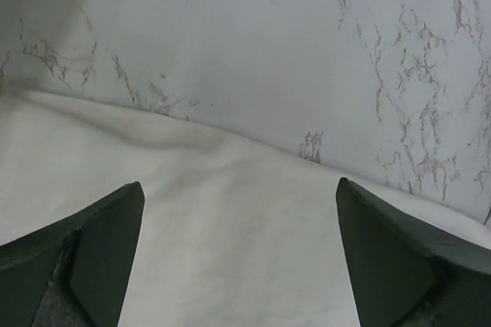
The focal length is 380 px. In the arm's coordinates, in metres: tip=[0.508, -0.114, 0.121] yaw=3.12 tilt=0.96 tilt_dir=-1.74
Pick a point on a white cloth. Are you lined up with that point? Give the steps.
White cloth: pixel (240, 289)
Where the gripper would land if lowered straight down: (207, 183)
Gap right in the image: about 0.023 m
Gap up in the image: about -0.072 m
Image right, in the arm's axes = (cos(yaw), sin(yaw)) = (cos(3.12), sin(3.12)) = (-1.000, 0.022)
Image up, in the arm's axes = (-sin(yaw), cos(yaw)) = (-0.022, -1.000)
Move = gap right * image right + gap up * image up = 0.023 * (-1.000, 0.022) + (-0.072) * (-0.022, -1.000) = (-0.021, 0.073) m
Target = tip + move = (0.508, -0.114) + (-0.021, 0.073) = (0.487, -0.041) m
Length of the move = sqrt((-0.021)^2 + 0.073^2) = 0.076 m
Lined up (within 0.02 m)? 0.076 >= 0.02, so no
